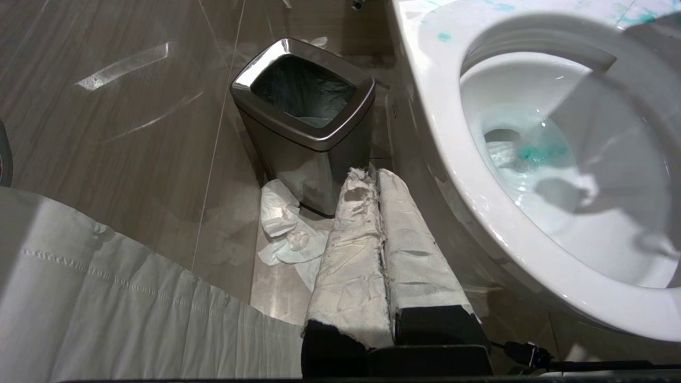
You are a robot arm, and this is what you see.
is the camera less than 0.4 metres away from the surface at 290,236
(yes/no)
No

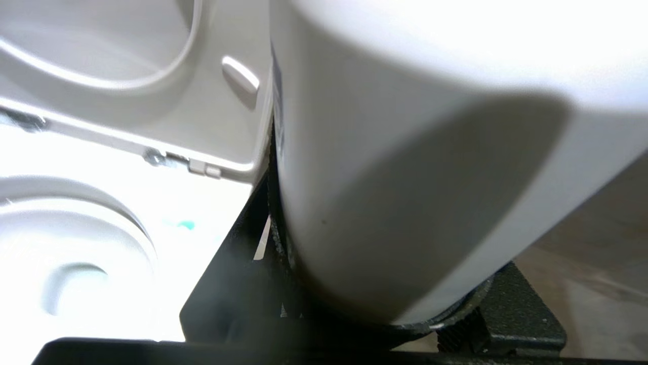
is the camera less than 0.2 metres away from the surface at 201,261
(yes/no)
No

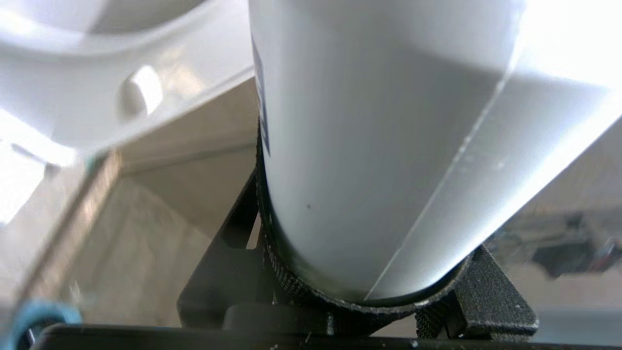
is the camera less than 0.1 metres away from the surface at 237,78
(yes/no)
No

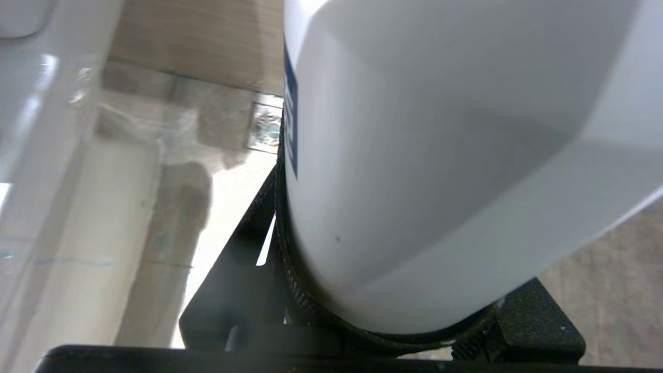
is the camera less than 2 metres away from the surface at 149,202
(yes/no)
Yes

